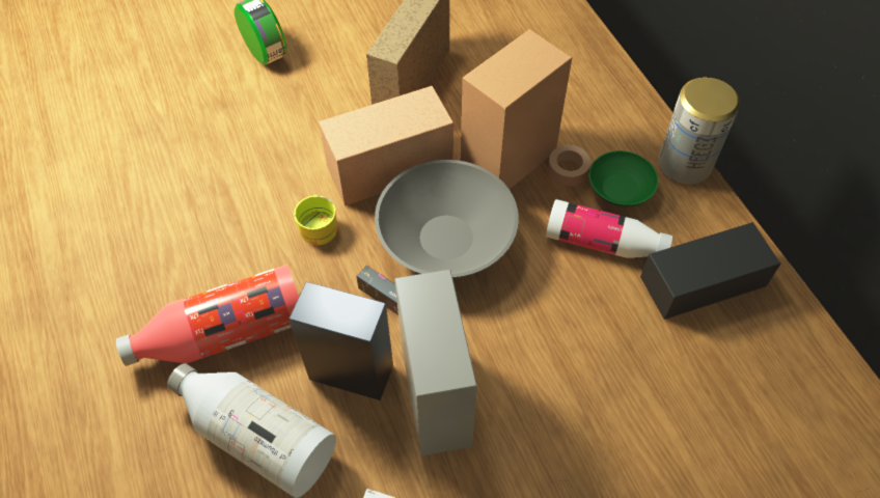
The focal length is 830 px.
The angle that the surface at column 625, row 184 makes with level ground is 0 degrees.
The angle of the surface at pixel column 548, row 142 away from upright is 0 degrees.
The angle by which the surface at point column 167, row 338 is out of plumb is 47 degrees.
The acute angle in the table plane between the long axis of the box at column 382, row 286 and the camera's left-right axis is 37 degrees.
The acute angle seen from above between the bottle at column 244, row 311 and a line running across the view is 22 degrees.
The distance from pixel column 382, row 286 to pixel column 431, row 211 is 12.6 centimetres.
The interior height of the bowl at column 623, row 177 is 2.1 centimetres.
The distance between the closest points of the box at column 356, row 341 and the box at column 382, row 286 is 5.6 centimetres.
